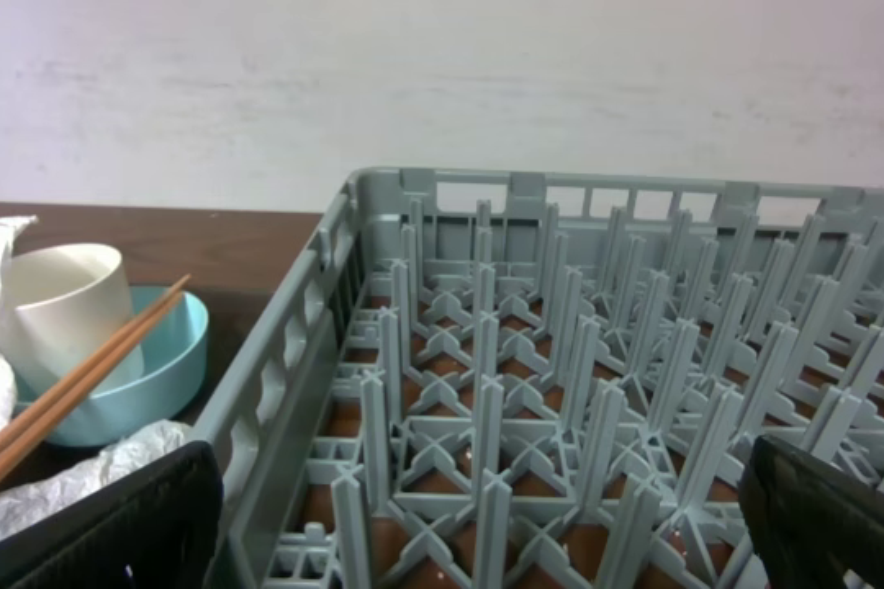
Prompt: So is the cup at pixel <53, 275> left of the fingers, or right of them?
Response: left

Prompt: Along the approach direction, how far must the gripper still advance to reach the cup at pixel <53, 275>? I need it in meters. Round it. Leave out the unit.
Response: 0.21

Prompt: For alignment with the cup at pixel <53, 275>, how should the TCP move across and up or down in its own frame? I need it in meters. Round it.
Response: 0.25 left, 0.05 down

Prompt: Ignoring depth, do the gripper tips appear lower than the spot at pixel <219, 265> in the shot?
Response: yes

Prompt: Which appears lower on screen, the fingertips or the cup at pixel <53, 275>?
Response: the fingertips

